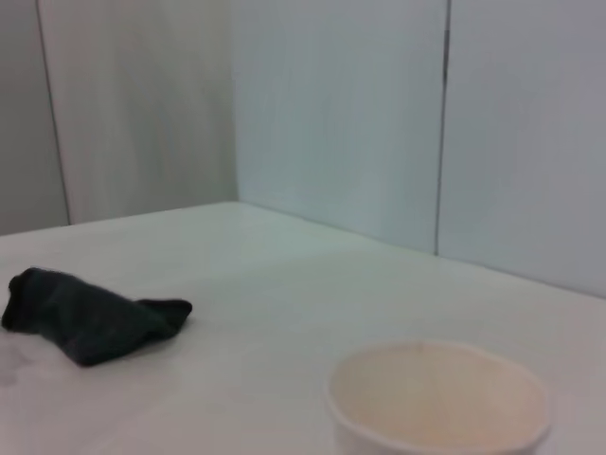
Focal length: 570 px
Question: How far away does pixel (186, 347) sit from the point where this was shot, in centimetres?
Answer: 40.8

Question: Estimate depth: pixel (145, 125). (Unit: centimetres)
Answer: 113.7

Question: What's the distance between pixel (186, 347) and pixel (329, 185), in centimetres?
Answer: 34.2

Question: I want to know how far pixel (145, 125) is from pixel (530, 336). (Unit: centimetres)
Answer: 91.8

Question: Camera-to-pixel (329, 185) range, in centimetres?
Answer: 70.0

